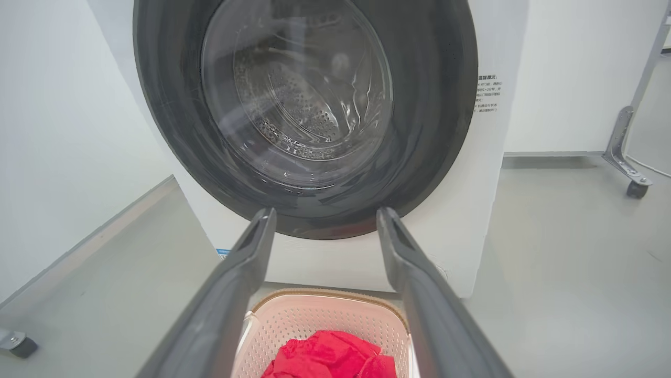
Q1. Let me know the depth of the basket at (325, 315). (in meters) Digits only.
A1. 0.502

Q2. Tell me which of the point at (324, 195) and the point at (160, 317) sits nearer to the lens.
A2. point at (324, 195)

Q3. How far is the point at (78, 61) from me, looking through this camera? (in meters) Digits only.
A3. 0.793

Q4. distance camera the point at (66, 331)
(in meters) Digits only.
A4. 0.691

Q5. what is distance of the point at (468, 41) to the camera
(in meters) Digits only.
A5. 0.294

Q6. What's the range from the camera to the point at (479, 199)? (in meters) Digits only.
A6. 0.433

Q7. What distance separates the point at (283, 59) from the camera? (in meters) Digits only.
A7. 0.399

